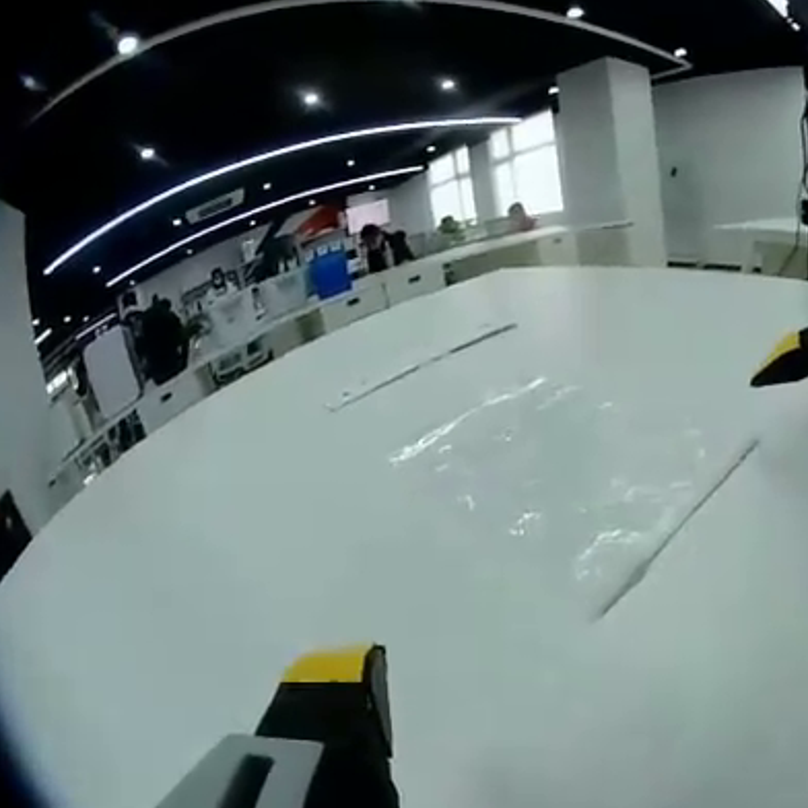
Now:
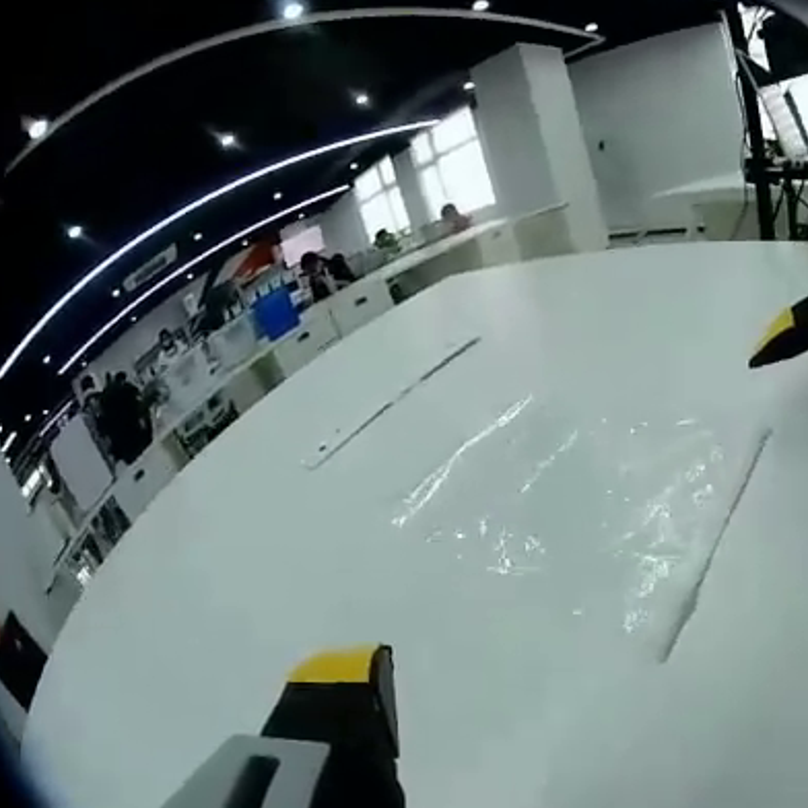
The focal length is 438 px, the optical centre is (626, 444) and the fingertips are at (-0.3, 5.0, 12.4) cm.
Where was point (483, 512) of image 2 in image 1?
[476, 469]
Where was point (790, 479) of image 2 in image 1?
[771, 489]
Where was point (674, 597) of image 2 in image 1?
[627, 563]
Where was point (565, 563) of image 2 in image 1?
[538, 523]
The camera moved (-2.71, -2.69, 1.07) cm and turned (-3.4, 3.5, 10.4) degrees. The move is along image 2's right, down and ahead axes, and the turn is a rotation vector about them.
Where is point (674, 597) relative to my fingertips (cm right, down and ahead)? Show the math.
Same point in image 1: (627, 563)
Lens distortion: too large to triangulate
Estimated depth ≈ 20.7 cm
Right of the camera ≈ 2.4 cm
Down from the camera ≈ 7.6 cm
From the fingertips = (right, down, depth) - fingertips = (2.4, 7.6, 20.7) - (-0.3, 5.0, 12.4) = (2.7, 2.6, 8.3) cm
Is that point where the fingertips would close? no
